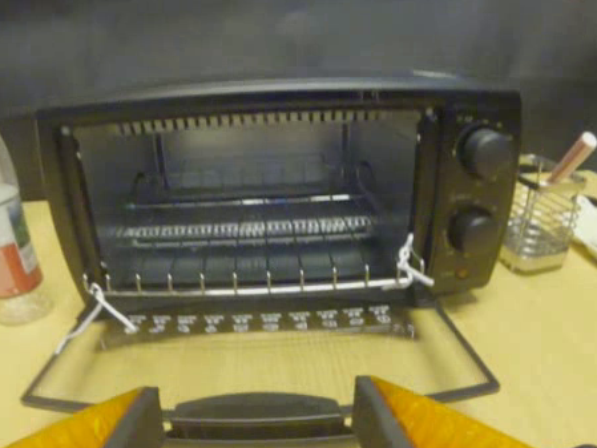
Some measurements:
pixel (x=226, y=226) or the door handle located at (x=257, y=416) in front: the door handle located at (x=257, y=416)
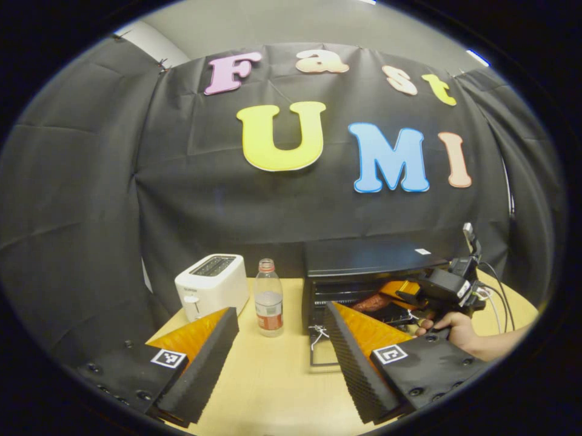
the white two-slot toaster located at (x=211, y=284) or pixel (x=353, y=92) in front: the white two-slot toaster located at (x=211, y=284)
